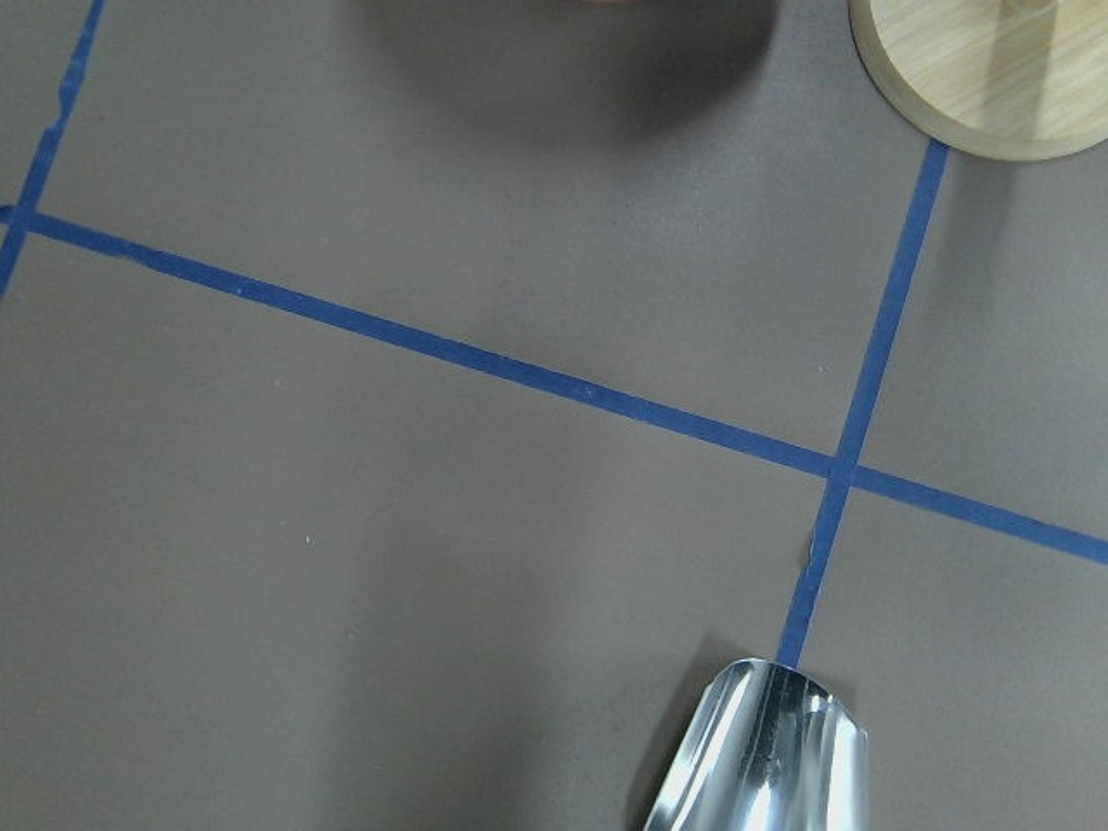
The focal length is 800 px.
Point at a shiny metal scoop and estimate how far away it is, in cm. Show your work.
Pixel: (771, 753)
Edges: (681, 745), (866, 745)
Size in the image = 866 − 681 = 185 px
Actual size ≈ 7.9 cm
Distance = focal length × actual size / size in the image = 800 × 7.9 / 185 = 34.2 cm
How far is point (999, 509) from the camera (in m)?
0.352
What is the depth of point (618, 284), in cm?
36.5
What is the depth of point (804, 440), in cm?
35.7
